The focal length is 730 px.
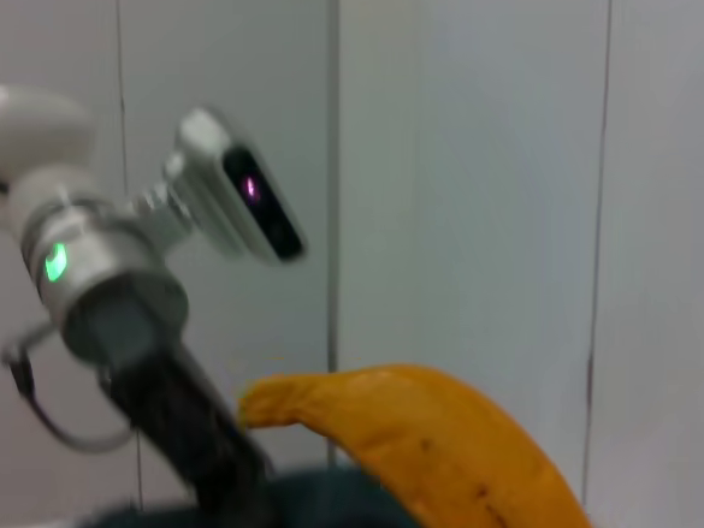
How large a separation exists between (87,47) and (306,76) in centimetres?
37.7

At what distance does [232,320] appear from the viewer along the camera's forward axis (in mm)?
1393

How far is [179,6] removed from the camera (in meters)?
1.28

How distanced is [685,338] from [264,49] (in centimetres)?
100.4

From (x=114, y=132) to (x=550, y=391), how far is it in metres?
0.96

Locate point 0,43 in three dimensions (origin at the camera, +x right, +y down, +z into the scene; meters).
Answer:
(-0.596, -0.374, 1.265)

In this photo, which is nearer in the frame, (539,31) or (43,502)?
(539,31)

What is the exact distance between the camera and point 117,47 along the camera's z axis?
4.211 ft

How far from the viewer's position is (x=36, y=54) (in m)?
1.27

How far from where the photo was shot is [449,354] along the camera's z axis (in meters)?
0.82

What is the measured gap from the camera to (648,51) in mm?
501

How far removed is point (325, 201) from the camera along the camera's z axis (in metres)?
1.36

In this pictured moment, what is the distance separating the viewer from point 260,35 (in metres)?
1.30

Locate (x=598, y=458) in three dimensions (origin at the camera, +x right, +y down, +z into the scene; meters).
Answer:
(0.195, 0.154, 0.575)

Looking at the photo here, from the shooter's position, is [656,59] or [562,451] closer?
[656,59]

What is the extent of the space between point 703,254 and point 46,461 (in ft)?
4.29

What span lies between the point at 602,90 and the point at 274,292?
923 mm

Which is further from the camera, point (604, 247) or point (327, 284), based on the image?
point (327, 284)

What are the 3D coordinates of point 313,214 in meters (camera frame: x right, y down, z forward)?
(-0.072, -0.093, 1.364)

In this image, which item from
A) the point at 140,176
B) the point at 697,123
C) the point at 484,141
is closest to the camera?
the point at 697,123

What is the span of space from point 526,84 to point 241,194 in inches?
15.34

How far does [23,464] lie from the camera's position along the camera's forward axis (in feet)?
4.64

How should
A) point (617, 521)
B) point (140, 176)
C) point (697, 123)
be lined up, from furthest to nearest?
point (140, 176) > point (617, 521) > point (697, 123)
